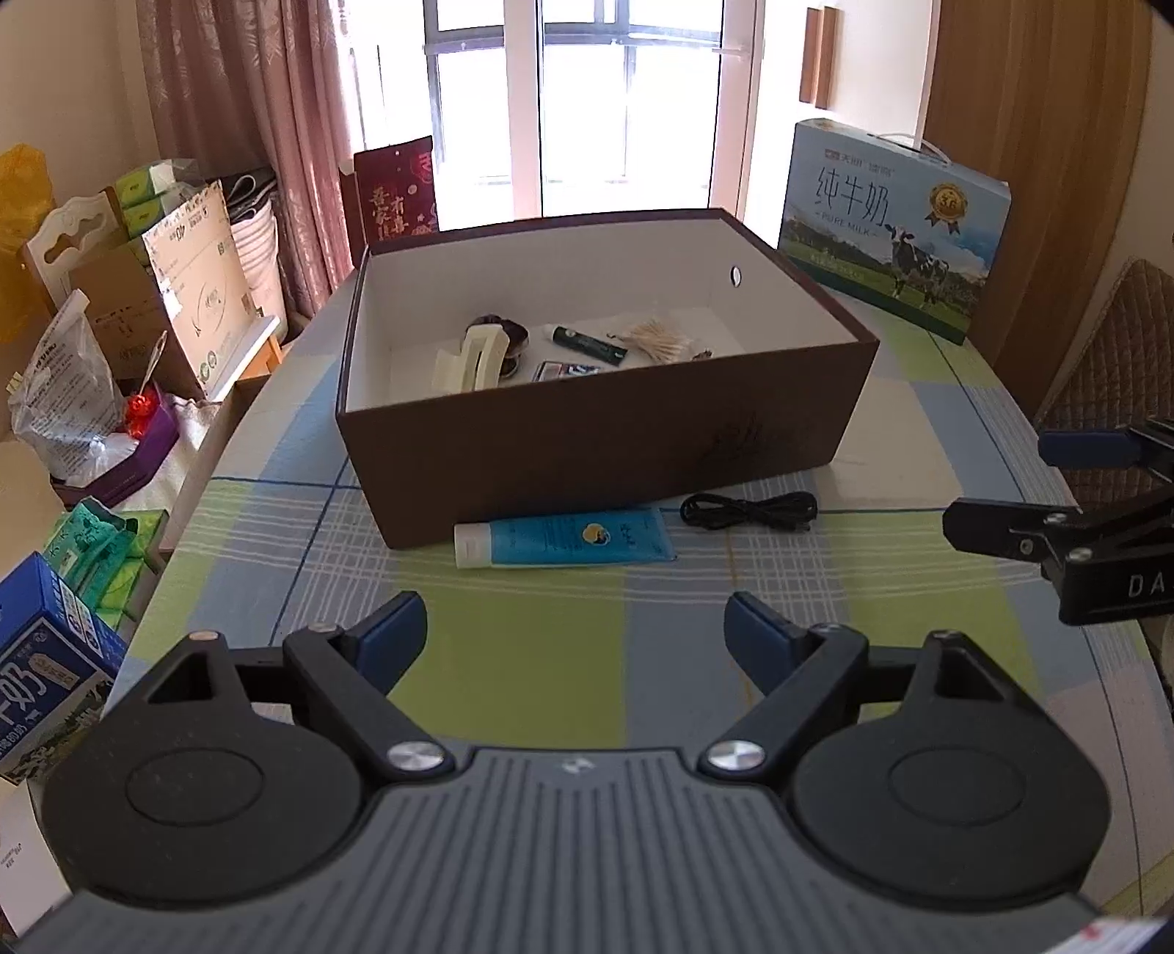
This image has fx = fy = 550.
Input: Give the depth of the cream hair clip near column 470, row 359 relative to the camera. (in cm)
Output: 43.4
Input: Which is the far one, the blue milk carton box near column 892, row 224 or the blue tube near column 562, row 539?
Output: blue milk carton box
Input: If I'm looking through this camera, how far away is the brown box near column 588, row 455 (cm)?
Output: 32.9
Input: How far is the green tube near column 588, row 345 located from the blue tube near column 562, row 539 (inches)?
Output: 8.8
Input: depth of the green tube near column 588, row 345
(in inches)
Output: 19.7
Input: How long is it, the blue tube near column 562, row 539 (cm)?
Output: 14.2
